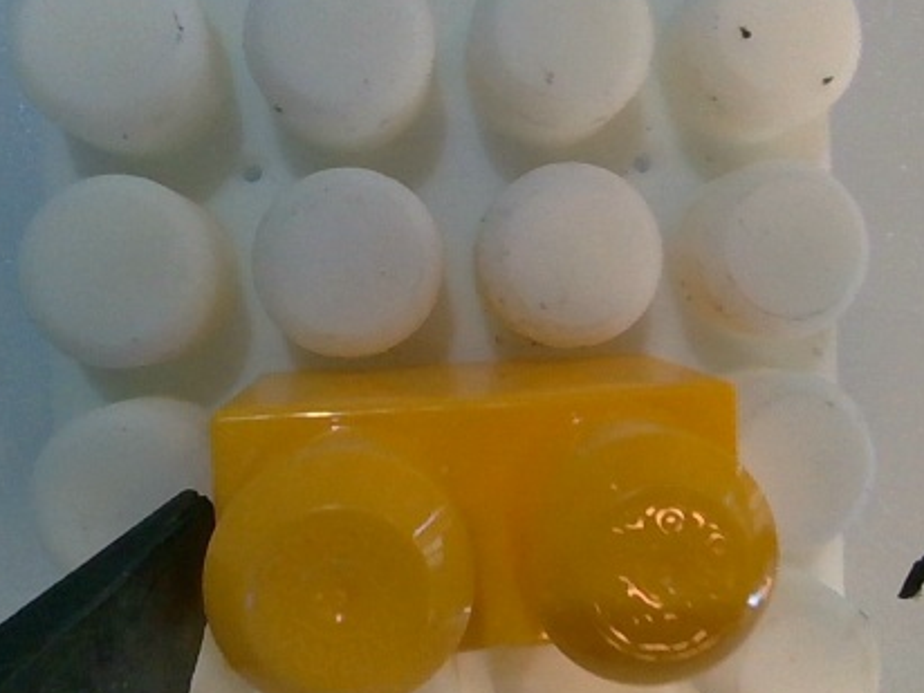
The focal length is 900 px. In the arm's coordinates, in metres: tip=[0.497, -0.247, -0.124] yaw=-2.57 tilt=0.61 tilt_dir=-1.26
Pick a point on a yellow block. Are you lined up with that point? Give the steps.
Yellow block: pixel (416, 514)
Where the gripper would land if it went straight down: (578, 529)
Gap right in the picture ~ -0.020 m
Gap up in the picture ~ 0.004 m
Picture right, in the arm's axes = (cos(yaw), sin(yaw)) = (cos(-2.57), sin(-2.57)) = (-0.841, -0.541)
Picture up, in the arm's axes = (-sin(yaw), cos(yaw)) = (0.541, -0.841)
Move = gap right * picture right + gap up * picture up = -0.020 * (-0.841, -0.541) + 0.004 * (0.541, -0.841) = (0.019, 0.007) m
New position = tip + move = (0.497, -0.247) + (0.019, 0.007) = (0.516, -0.240) m
Distance to move = sqrt(0.019**2 + 0.007**2) = 0.02025 m
Lined up (within 0.02 m)? 0.02025 >= 0.02, so no
